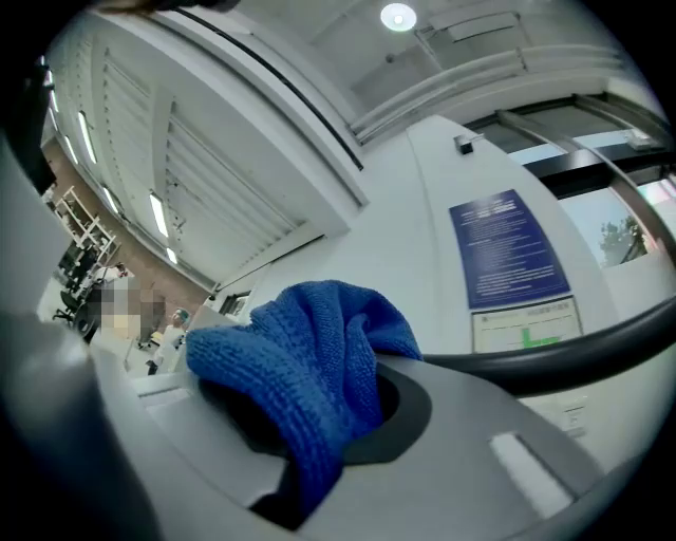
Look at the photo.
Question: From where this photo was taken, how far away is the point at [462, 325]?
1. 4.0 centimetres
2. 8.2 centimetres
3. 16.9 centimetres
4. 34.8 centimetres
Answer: 4

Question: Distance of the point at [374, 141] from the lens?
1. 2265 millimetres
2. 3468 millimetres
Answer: 1

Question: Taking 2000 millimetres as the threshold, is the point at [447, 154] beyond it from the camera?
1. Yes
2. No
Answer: 2

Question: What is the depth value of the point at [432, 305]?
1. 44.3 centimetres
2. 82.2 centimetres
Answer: 1

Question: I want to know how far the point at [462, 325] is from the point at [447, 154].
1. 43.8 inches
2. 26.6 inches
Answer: 1

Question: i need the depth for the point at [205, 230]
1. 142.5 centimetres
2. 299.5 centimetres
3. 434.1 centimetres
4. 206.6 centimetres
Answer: 4

